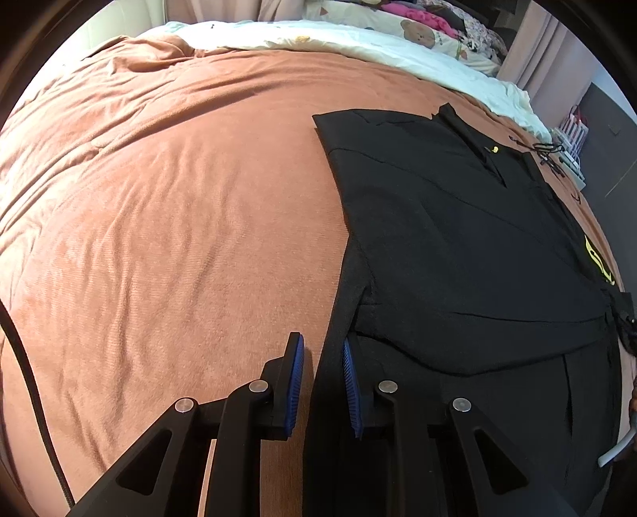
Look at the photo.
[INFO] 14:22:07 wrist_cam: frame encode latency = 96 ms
Question: Tell me the distance between the camera and the rust bedspread near (x=179, y=239). I need it in centimeters.
Answer: Its depth is about 15.8 centimetres.

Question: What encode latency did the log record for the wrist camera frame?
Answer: 96 ms

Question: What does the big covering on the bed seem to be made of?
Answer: It seems to be made of soft, wrinkled fabric.

Question: How do point (x=225, y=360) and point (x=380, y=268) compare, which is closer to the camera?
Answer: Point (x=225, y=360) is the nearer one.

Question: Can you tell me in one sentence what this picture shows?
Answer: A gripper with two pairs of dark jaws reaches over a bed where a black garment is laid out, with more fabric piled in the background.

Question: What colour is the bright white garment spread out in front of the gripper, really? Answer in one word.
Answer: Black

